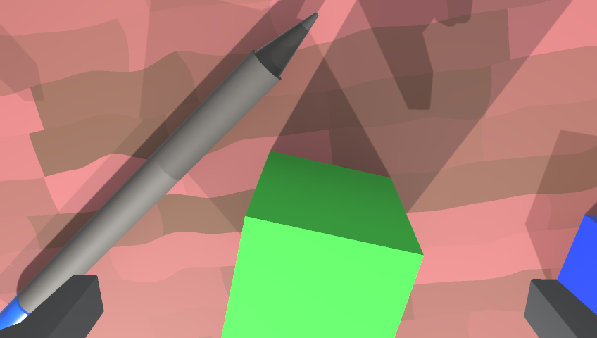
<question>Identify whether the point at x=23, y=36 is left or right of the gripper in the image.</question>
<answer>left</answer>
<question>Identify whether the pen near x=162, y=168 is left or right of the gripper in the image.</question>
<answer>left</answer>
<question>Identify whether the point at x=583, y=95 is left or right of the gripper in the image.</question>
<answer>right</answer>
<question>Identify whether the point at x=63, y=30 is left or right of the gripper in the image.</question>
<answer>left</answer>
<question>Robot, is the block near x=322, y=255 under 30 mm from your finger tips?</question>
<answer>yes</answer>
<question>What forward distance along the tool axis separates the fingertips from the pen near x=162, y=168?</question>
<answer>approximately 1.3 in</answer>
